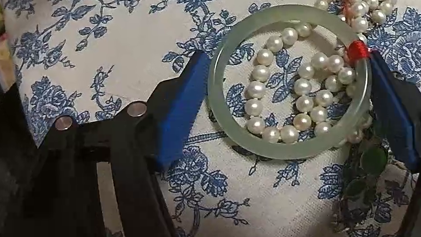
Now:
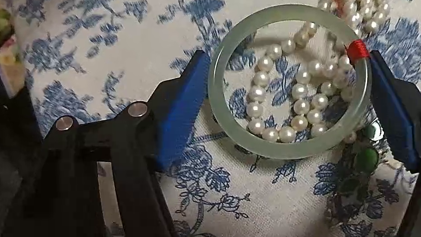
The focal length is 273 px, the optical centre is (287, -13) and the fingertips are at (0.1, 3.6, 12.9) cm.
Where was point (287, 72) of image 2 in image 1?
[289, 66]
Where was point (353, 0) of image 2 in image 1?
out of view
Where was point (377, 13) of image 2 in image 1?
[384, 3]
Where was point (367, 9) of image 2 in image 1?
out of view
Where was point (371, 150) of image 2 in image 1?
[380, 149]
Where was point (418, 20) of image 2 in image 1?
out of view
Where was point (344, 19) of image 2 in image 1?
[350, 7]
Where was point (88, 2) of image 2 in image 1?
out of view
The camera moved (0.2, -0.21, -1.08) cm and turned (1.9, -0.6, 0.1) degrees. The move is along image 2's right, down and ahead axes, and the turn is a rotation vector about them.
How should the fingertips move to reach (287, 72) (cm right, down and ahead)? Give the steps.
Match in image 1: (289, 66)
Lens distortion: small
With the camera's turn undone = (289, 66) rotated by (-1.9, 0.6, -0.1) degrees = (292, 76)
Disparity in x = 292 − 287 = 5 px, too small to triangulate
Depth ≈ 13.5 cm
Right of the camera ≈ 0.0 cm
Down from the camera ≈ 4.4 cm
From the fingertips = (right, down, depth) − fingertips = (0.0, 4.4, 13.5) − (0.1, 3.6, 12.9) = (-0.1, 0.8, 0.6) cm
Between the fingers? yes
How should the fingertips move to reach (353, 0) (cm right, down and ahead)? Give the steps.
Match in image 1: out of view, so can't triangulate
Depth ≈ 15.0 cm
Right of the camera = (x − centre x) × depth / focal length = (353 − 287) × 15.0 / 273 = 3.6 cm
Down from the camera = (y − centre y) × depth / focal length = (0 − (-13)) × 15.0 / 273 = 0.7 cm
From the fingertips = (right, down, depth) − fingertips = (3.6, 0.7, 15.0) − (0.1, 3.6, 12.9) = (3.5, -2.9, 2.1) cm
Between the fingers? no
